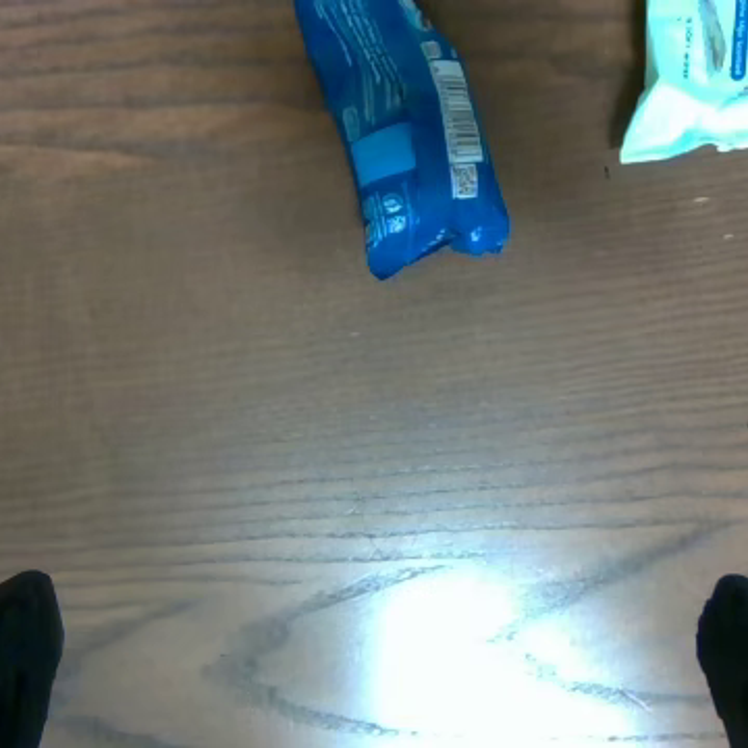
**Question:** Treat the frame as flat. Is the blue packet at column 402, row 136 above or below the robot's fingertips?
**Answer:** above

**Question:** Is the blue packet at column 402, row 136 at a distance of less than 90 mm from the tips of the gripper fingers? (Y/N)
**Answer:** N

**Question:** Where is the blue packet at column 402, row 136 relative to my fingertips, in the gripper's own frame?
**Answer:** 10 mm to the right, 44 mm up, 175 mm forward

